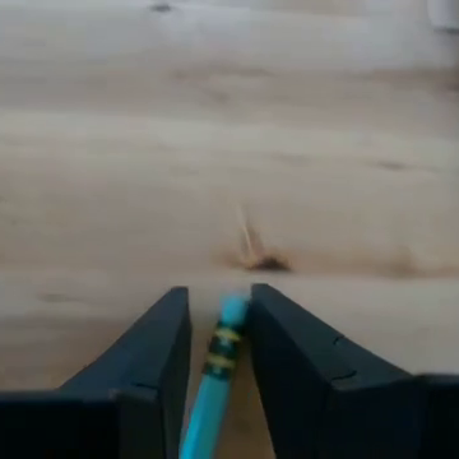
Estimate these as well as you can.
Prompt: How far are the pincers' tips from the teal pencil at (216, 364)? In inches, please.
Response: roughly 0.6 in

